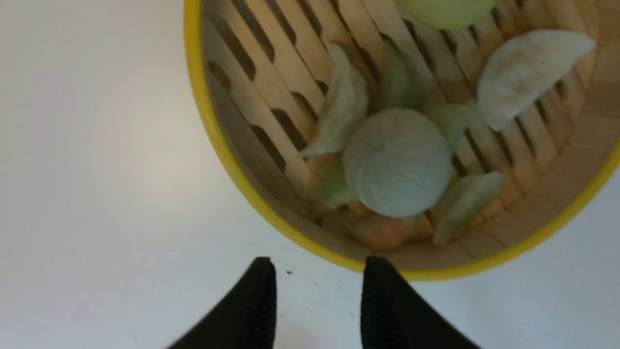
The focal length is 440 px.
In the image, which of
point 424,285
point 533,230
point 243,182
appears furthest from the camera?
point 424,285

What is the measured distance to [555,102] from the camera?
0.243 meters

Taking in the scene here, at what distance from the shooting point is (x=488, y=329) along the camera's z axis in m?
0.302

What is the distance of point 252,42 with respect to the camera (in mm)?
220

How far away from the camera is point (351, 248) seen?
22.5cm

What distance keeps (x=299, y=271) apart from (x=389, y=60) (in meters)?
0.139

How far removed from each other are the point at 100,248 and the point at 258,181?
0.362 feet

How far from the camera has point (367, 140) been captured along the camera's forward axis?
20.3cm

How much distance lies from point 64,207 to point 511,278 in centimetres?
28.4

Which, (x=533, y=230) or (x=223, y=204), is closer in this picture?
(x=533, y=230)

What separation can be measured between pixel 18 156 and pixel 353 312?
0.220m

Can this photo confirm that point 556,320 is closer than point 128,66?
No

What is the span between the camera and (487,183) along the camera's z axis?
9.13 inches

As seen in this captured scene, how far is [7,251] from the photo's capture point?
10.11 inches

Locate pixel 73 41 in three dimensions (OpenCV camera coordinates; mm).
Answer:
(-126, -73, 232)

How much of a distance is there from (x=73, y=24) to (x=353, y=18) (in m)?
0.146

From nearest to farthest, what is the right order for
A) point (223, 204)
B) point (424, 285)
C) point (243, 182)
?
point (243, 182), point (223, 204), point (424, 285)

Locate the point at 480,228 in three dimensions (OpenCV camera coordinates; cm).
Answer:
(9.4, 2.7, 24.6)

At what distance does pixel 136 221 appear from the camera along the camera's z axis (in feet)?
0.851

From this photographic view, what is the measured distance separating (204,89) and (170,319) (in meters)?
0.162

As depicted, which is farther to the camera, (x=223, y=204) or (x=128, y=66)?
(x=223, y=204)

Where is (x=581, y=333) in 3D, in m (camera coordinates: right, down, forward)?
(0.191, 0.109, 0.311)

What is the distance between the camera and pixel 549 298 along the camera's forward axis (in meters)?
0.301
